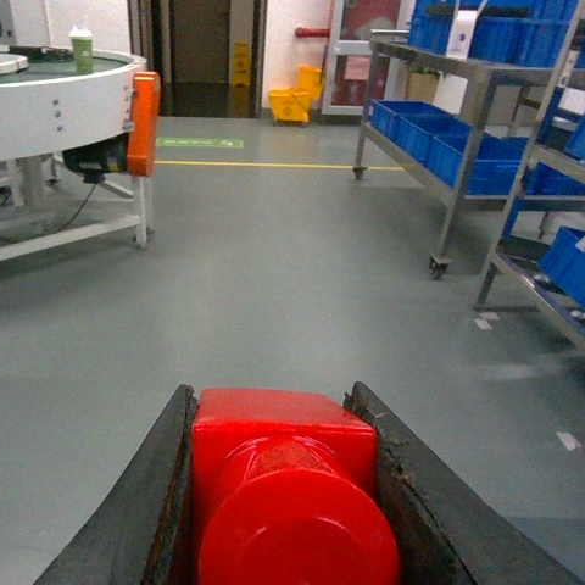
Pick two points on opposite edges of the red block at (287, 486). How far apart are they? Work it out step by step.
True size ≈ 2.9 cm
Edges: (193, 486), (375, 486)
Apparent size = 375 − 193 = 182 px
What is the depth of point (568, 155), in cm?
165.5
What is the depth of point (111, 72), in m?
1.910
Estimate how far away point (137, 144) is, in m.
2.084
